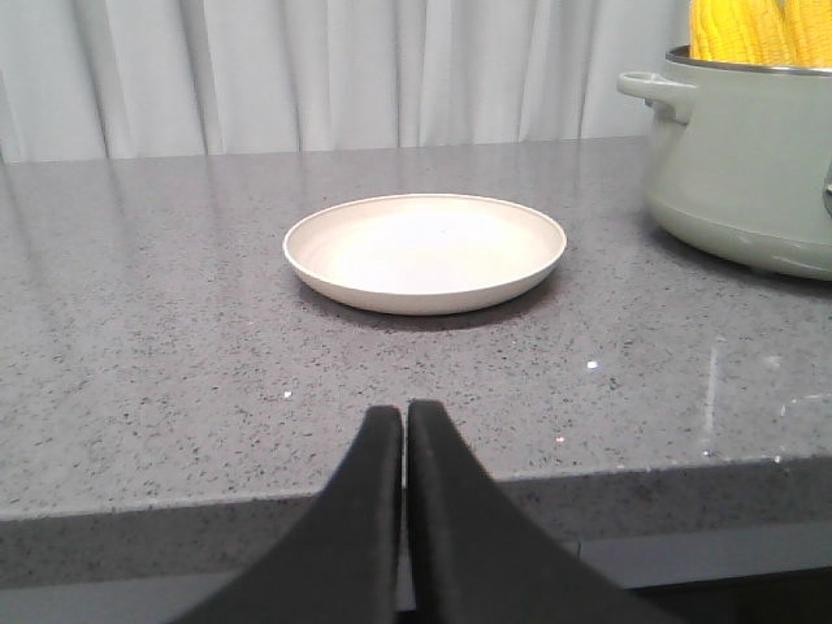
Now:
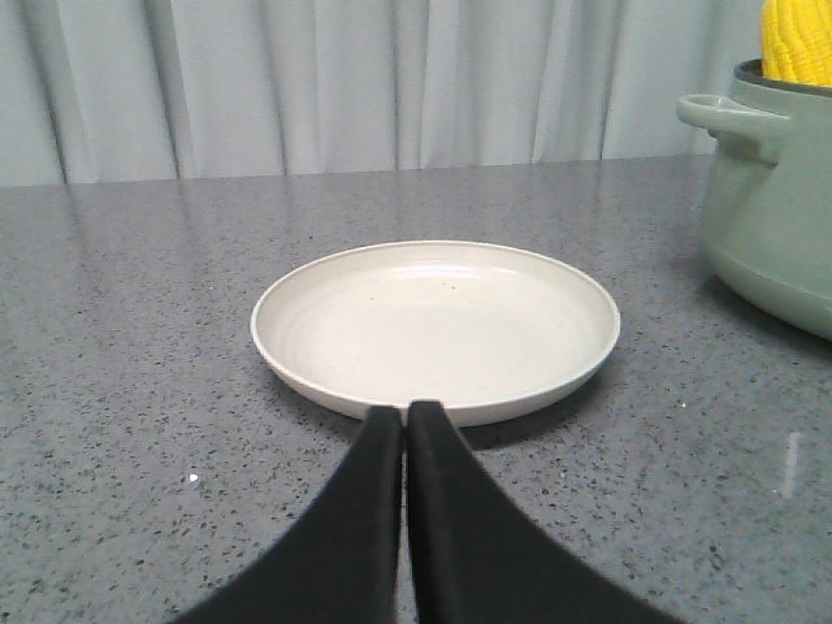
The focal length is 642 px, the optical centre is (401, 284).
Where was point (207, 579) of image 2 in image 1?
[263, 395]
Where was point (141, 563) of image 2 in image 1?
[216, 389]
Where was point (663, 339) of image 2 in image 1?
[604, 264]
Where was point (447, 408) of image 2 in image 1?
[431, 294]
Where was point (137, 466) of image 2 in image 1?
[204, 339]
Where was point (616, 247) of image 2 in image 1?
[580, 204]
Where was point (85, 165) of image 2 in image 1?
[125, 144]
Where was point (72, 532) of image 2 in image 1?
[164, 374]
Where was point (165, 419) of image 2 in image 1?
[221, 313]
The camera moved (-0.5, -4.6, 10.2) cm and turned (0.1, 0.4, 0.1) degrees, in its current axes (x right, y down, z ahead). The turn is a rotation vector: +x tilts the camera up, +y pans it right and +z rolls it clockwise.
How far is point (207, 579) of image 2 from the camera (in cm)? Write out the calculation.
Same point in image 1: (263, 395)
Lens distortion: small
With the camera's turn undone = (263, 395) rotated by (-0.1, -0.4, -0.1) degrees = (258, 397)
Shift in y = 397 - 579 = -182 px
Pixels from centre = 397 - 284 = 113 px
Depth = (focal length * move down - pixels from centre * move ahead) / shift = (642 * (-4.6) - 113 * 10.2) / (-182) = (-2953.2 - 1152.6) / (-182) = -4105.8 / (-182) = 22.6 cm
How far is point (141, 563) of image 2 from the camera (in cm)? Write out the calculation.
Same point in image 1: (216, 389)
Lens distortion: small
With the camera's turn undone = (216, 389) rotated by (-0.1, -0.4, -0.1) degrees = (211, 391)
Shift in y = 391 - 563 = -172 px
Pixels from centre = 391 - 284 = 107 px
Depth = (focal length * move down - pixels from centre * move ahead) / shift = (642 * (-4.6) - 107 * 10.2) / (-172) = (-2953.2 - 1091.4) / (-172) = -4044.6 / (-172) = 23.5 cm
